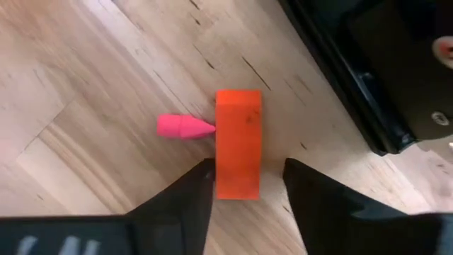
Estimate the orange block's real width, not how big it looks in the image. 2.0 centimetres
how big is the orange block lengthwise Best guess, 4.9 centimetres.
